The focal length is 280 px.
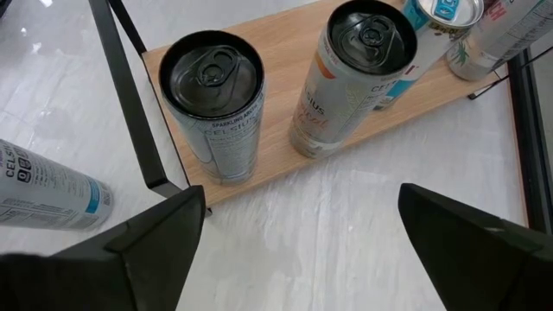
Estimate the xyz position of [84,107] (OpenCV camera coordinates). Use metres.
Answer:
(-0.238, -0.061, 0.344)

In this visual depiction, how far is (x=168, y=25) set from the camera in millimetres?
395

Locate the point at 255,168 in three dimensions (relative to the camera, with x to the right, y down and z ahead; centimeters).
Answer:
(-2.1, 1.2, 28.8)

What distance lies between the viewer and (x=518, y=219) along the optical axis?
0.347 metres

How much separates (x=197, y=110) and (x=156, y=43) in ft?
0.989

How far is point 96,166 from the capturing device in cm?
32.2

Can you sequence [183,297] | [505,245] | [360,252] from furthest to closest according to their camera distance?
[360,252]
[183,297]
[505,245]

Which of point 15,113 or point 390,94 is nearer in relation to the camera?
point 390,94

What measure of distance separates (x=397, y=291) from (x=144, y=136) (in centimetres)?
30.4

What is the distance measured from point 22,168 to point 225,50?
16.0 cm

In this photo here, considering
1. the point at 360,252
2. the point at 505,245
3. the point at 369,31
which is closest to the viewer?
the point at 505,245

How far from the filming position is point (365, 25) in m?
0.167

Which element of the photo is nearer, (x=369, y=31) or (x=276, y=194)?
(x=369, y=31)

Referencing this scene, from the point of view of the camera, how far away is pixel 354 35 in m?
0.163

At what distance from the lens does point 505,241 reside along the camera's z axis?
67mm

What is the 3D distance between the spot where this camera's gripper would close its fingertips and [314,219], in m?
0.225

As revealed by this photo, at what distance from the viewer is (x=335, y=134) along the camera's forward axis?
0.241m

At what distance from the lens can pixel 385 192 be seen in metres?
0.344

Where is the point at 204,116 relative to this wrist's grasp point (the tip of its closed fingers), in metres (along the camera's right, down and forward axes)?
(-0.047, -0.039, 0.032)

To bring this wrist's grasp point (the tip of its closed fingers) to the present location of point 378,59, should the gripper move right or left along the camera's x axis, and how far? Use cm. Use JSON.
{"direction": "right", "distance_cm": 4.9}

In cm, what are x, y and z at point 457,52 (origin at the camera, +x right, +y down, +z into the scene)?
(21.9, -12.6, 33.6)

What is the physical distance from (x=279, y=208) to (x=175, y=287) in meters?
0.247

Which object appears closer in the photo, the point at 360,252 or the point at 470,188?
the point at 360,252

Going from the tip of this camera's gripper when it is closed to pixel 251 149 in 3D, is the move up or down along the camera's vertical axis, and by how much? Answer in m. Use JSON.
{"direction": "up", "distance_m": 0.024}

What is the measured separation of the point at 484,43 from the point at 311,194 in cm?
25.4

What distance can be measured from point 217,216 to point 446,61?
0.342 metres

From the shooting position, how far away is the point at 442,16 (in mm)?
203
